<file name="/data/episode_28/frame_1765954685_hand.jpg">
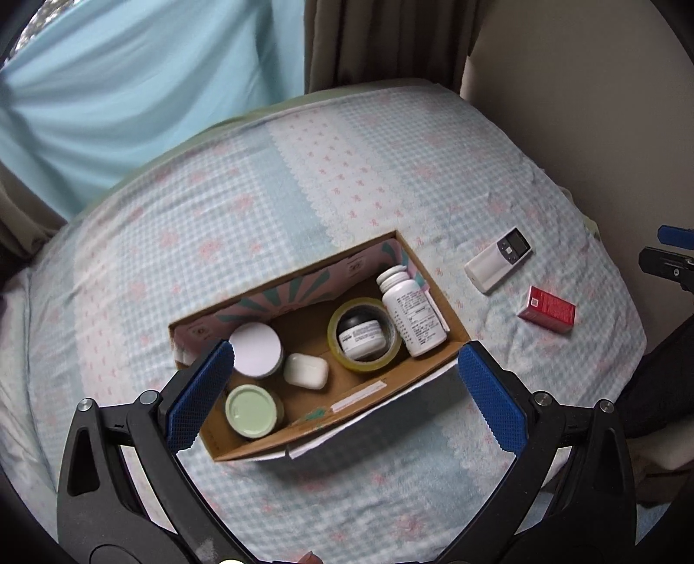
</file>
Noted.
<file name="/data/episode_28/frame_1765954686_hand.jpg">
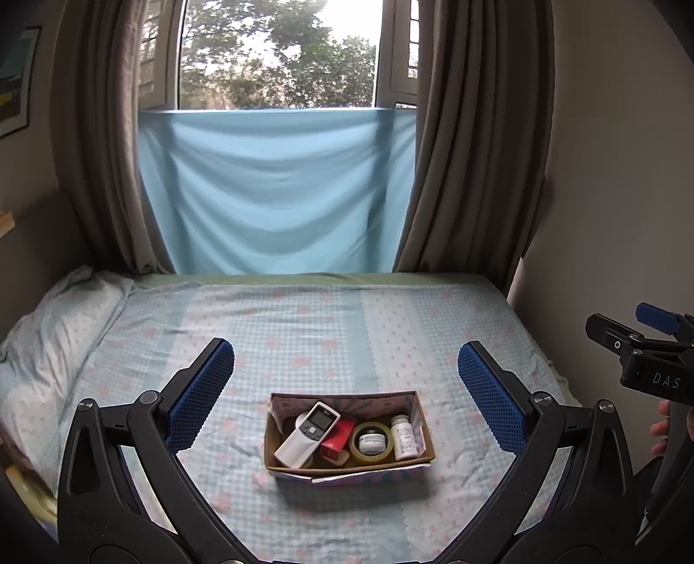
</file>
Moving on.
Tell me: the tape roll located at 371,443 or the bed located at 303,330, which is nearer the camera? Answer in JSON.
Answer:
{"value": "tape roll"}
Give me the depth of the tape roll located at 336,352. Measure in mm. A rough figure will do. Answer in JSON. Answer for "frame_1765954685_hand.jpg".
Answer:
{"value_mm": 336}
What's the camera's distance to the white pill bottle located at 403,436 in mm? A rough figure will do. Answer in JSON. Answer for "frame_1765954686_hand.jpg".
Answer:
{"value_mm": 492}
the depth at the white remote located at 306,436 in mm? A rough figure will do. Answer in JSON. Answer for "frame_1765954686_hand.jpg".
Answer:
{"value_mm": 470}
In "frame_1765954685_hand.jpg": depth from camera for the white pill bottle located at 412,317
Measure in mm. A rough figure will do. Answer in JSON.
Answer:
{"value_mm": 306}
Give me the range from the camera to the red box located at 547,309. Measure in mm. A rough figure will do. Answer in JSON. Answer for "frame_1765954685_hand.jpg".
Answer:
{"value_mm": 344}
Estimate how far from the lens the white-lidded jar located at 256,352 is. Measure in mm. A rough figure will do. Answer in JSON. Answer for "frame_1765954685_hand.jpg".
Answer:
{"value_mm": 330}
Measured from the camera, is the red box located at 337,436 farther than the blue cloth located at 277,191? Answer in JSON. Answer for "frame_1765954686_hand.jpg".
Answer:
{"value": false}
